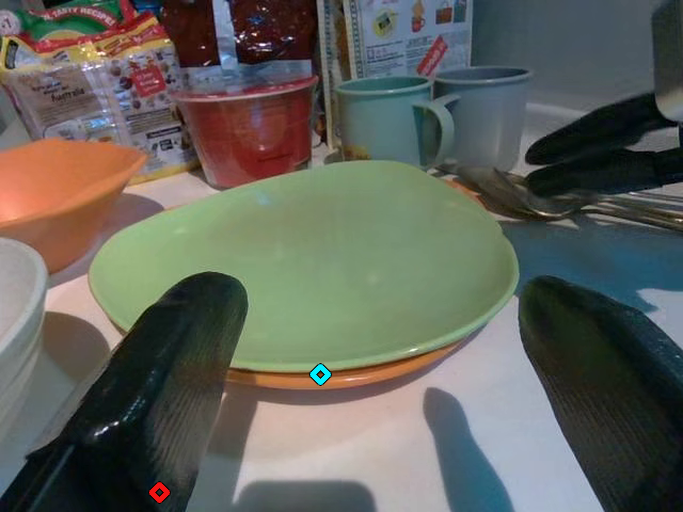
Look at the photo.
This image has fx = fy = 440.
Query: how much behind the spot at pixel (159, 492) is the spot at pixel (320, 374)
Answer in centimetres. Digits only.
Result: 8.3
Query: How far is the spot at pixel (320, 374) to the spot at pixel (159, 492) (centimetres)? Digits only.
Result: 8.5
